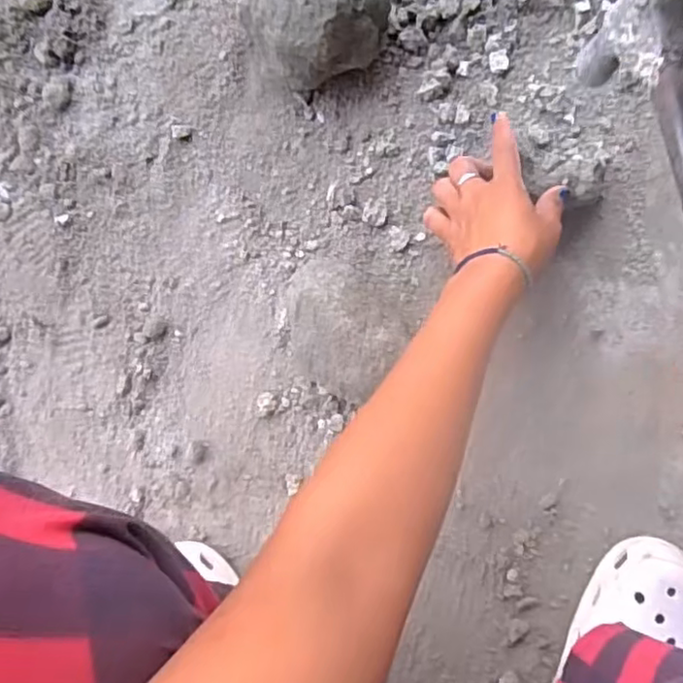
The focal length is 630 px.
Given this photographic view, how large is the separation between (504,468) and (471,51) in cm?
34.5

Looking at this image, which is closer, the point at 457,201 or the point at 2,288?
the point at 457,201

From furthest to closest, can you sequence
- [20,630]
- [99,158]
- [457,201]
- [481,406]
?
1. [99,158]
2. [481,406]
3. [457,201]
4. [20,630]

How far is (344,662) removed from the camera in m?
0.24

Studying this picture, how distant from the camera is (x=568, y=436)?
1.648 feet

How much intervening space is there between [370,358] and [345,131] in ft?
0.67

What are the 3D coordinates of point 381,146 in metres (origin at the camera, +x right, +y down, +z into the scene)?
(0.035, -0.166, 0.534)

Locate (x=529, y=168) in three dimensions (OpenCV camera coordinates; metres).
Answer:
(0.151, -0.139, 0.497)

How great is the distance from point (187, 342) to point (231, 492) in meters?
0.13

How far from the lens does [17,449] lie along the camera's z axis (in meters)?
0.57

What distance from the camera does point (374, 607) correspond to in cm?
26.4

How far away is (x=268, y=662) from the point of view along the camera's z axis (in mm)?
218

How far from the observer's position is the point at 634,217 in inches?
19.63

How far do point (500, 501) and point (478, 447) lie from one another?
0.149 feet

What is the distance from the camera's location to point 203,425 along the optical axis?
1.788ft

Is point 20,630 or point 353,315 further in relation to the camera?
point 353,315

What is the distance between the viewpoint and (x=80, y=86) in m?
0.57

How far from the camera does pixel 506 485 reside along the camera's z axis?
0.50 m

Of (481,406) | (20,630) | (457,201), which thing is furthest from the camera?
(481,406)

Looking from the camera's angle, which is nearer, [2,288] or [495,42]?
[495,42]

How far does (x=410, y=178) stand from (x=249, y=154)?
0.463 ft

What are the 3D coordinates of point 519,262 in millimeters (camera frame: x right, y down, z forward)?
(117, -52, 407)

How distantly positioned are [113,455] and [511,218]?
0.39 meters
